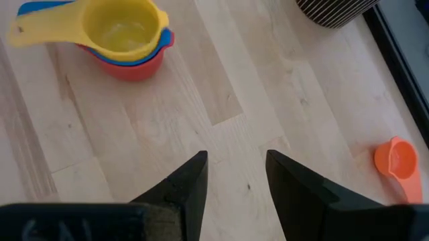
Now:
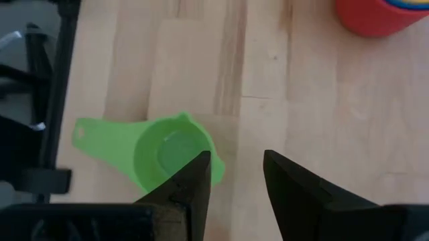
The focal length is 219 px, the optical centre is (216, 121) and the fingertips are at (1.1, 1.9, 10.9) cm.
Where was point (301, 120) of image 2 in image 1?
[115, 166]
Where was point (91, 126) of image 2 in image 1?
out of view
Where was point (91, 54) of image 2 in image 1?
out of view
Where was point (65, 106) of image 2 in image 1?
out of view
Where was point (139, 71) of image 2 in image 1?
out of view
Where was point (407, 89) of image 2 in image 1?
[184, 104]
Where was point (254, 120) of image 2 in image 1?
[73, 187]
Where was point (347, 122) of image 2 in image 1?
[152, 150]
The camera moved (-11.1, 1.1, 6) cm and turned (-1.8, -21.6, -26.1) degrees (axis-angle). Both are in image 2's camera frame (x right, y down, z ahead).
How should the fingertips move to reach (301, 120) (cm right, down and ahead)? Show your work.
Same point in image 1: (115, 166)
Lens distortion: small
Without the rotation = (115, 166) rotated by (1.8, 21.6, 26.1) degrees = (195, 128)
Disparity in x = 195 - 301 = -106 px
Pixels from centre = 195 - 216 = -21 px
Depth = (focal length * move right - pixels from centre * move ahead) / disparity = (219 * (-11.1) - (-21) * 6) / (-106) = (-2430.9 - (-126)) / (-106) = -2304.9 / (-106) = 21.7 cm
Right of the camera = (x - centre x) * depth / focal length = (301 - 216) * 21.7 / 219 = 8.4 cm
Down from the camera = (y - centre y) * depth / focal length = (120 - 121) * 21.7 / 219 = -0.1 cm
Offset = (right, down, depth) - fingertips = (8.4, -0.1, 21.7) - (1.1, 1.9, 10.9) = (7.3, -2.0, 10.8) cm
If I closed now, would that point be between the fingertips? no
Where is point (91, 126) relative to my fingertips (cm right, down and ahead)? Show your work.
Same point in image 1: out of view, so can't triangulate
Depth by eye: about 19.4 cm
Right of the camera = (x - centre x) * depth / focal length = (91 - 216) * 19.4 / 219 = -11.1 cm
Down from the camera = (y - centre y) * depth / focal length = (126 - 121) * 19.4 / 219 = 0.4 cm
Offset = (right, down, depth) - fingertips = (-11.1, 0.4, 19.4) - (1.1, 1.9, 10.9) = (-12.2, -1.5, 8.5) cm
If I closed now, would that point be between the fingertips? no
